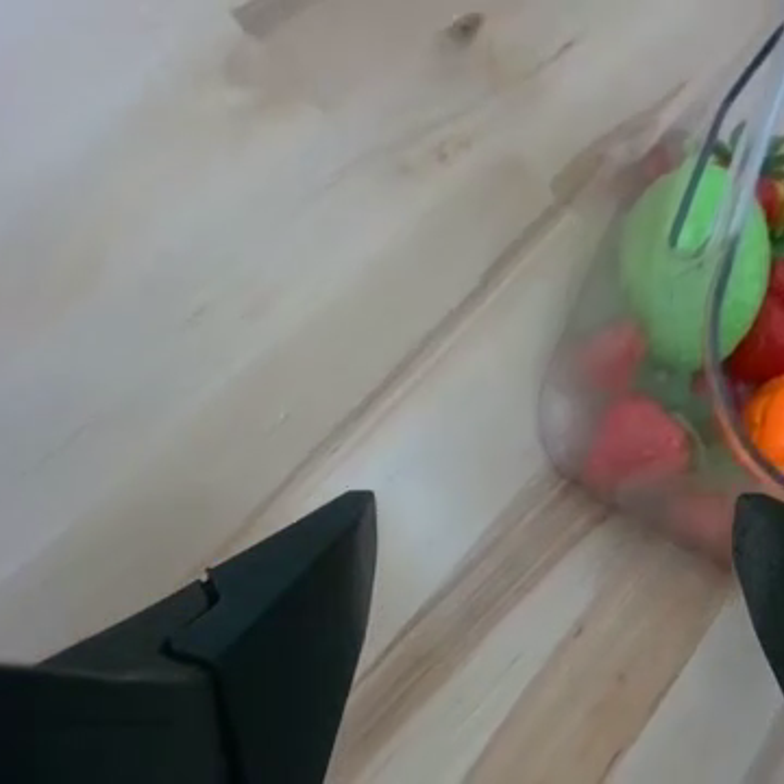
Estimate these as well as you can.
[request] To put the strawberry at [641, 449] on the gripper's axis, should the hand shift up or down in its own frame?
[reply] down
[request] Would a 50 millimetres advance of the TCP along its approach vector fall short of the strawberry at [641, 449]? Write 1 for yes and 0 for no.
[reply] 1
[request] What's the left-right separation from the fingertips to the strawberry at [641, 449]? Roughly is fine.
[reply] right 4 centimetres
